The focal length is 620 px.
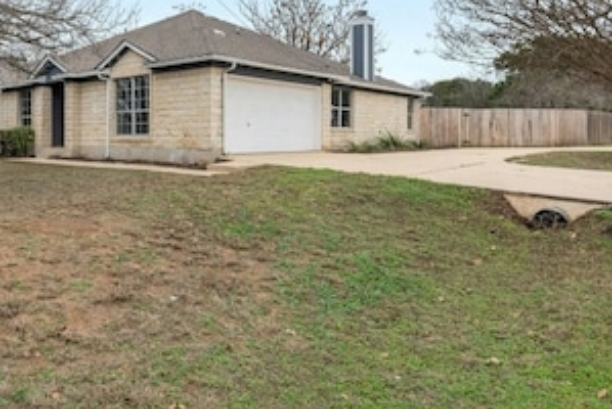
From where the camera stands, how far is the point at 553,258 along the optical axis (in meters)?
7.63

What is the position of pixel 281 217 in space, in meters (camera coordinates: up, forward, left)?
(-0.15, 8.10, 0.36)

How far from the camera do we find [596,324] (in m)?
5.41

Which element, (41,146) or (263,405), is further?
(41,146)

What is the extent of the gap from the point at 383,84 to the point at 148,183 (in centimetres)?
1510

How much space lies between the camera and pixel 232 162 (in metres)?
14.7

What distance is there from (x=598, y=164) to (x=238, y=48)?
1005cm

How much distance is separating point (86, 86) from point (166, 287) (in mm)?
14817

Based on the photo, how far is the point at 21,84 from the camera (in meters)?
20.1

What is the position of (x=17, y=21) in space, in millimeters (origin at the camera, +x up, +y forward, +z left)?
(2978, 9157, 4701)

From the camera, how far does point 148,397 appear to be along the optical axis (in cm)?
347

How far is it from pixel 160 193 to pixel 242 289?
13.5ft

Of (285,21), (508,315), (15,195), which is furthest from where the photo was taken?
(285,21)

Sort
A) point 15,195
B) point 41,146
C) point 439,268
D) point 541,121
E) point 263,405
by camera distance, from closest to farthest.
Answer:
point 263,405
point 439,268
point 15,195
point 41,146
point 541,121

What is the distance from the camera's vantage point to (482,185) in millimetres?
11485

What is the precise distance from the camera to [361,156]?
710 inches

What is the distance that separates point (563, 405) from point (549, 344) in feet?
3.60

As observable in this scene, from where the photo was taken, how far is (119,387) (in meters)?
3.55

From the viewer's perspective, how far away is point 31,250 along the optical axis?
5632 mm

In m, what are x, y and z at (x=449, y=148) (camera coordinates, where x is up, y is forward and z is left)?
(2.32, 25.45, -5.41)

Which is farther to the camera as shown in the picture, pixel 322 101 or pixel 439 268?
pixel 322 101

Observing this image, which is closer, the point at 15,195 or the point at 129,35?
the point at 15,195

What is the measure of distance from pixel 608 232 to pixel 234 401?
6731 mm
